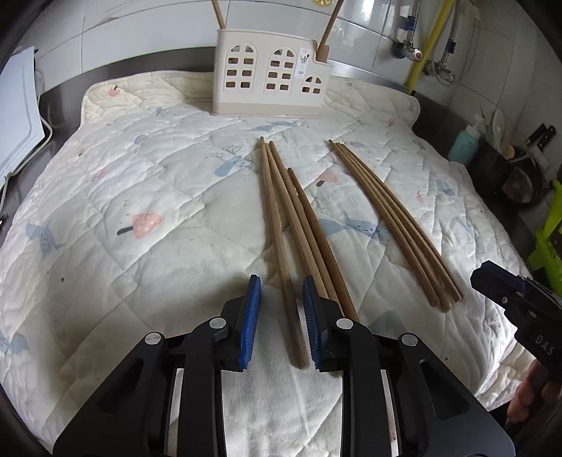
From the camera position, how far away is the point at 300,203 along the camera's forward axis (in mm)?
177

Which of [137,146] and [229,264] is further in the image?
[137,146]

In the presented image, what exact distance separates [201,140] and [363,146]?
0.764 ft

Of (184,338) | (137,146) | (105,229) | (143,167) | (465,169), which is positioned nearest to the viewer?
(184,338)

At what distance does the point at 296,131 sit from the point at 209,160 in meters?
0.146

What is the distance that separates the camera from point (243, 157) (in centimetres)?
21.8

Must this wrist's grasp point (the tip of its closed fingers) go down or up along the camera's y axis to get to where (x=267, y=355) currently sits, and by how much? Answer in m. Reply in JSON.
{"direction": "down", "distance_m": 0.032}

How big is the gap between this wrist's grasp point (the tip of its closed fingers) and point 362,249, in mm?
71

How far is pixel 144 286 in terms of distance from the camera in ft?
0.362

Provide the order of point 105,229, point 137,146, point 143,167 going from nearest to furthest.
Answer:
point 105,229 → point 143,167 → point 137,146

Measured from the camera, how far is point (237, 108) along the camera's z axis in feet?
0.967

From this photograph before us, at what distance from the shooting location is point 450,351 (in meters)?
0.105

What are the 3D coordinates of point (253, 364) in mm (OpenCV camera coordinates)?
(-15, 71, 95)

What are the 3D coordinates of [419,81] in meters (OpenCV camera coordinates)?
(0.360, -0.389, 0.390)

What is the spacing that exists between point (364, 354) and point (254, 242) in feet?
0.350

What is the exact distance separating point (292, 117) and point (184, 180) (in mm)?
230

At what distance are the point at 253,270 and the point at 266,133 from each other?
0.662 feet

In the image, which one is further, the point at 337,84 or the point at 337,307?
the point at 337,84

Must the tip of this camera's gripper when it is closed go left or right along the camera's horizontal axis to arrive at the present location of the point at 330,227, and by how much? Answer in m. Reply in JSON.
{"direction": "right", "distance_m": 0.037}

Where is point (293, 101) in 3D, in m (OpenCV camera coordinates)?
(0.016, -0.208, 0.313)

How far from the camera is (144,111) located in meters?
0.289

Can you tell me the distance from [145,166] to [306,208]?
0.555ft

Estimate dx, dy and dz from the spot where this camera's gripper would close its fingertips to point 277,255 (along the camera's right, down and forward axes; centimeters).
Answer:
(-0.4, -1.6, 1.3)

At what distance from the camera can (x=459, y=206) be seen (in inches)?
9.71

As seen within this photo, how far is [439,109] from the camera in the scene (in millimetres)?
447

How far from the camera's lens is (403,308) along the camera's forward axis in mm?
129

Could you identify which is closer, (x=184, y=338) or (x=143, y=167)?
(x=184, y=338)
